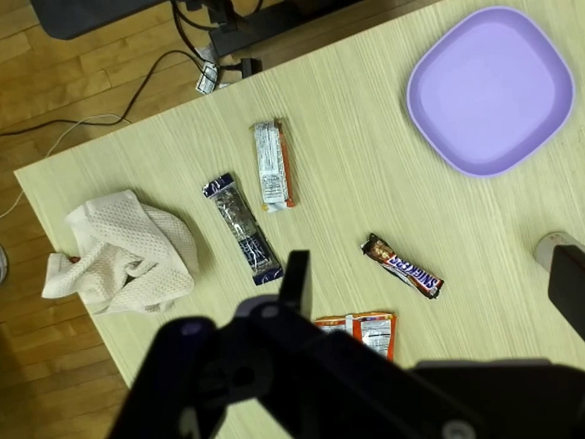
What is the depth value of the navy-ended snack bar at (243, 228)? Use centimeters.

Roughly 62.4 cm.

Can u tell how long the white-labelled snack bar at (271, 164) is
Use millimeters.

About 119 mm.

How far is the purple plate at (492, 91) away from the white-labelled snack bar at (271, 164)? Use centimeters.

Approximately 30.3 cm.

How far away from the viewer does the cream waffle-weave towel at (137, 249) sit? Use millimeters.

Roughly 599 mm.

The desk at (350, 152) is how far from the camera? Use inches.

The camera is 24.0 in from the desk at (350, 152).

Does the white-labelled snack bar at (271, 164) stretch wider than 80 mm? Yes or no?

no

